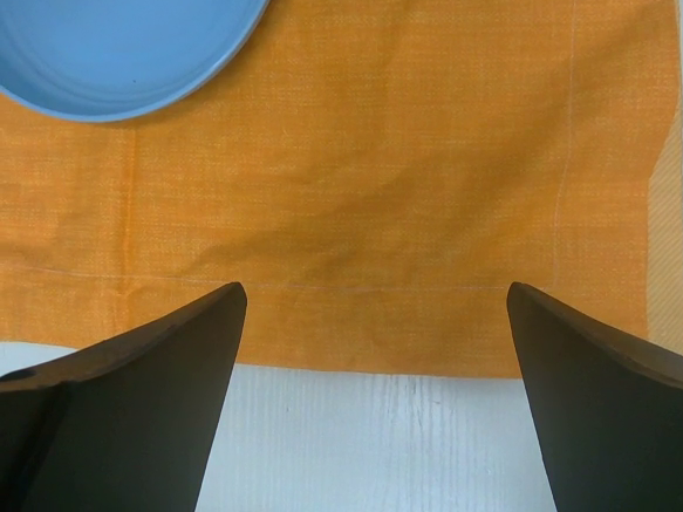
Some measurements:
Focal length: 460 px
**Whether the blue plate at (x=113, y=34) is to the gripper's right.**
No.

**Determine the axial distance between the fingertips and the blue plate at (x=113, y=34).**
17 cm.

